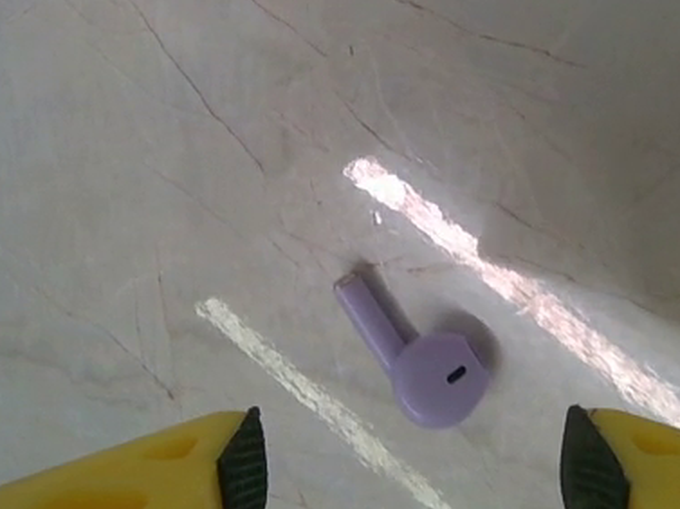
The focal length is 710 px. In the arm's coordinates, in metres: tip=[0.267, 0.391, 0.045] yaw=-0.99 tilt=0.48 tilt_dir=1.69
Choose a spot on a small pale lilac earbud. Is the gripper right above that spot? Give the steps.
Small pale lilac earbud: at (435, 370)
Where the gripper would land: (494, 338)
Offset right in the picture ≈ -0.008 m
Offset up in the picture ≈ -0.003 m
Picture right, in the arm's axes = (cos(yaw), sin(yaw)) = (cos(-0.99), sin(-0.99)) = (0.549, -0.836)
Picture up, in the arm's axes = (-sin(yaw), cos(yaw)) = (0.836, 0.549)
Move = offset right · picture right + offset up · picture up = -0.008 · (0.549, -0.836) + (-0.003) · (0.836, 0.549) = (-0.007, 0.005) m
Goal = tip + move = (0.267, 0.391) + (-0.007, 0.005) = (0.260, 0.396) m
Length of the move = √((-0.007)² + 0.005²) = 0.009 m
Lined up (within 0.02 m)? 0.009 < 0.02, so yes
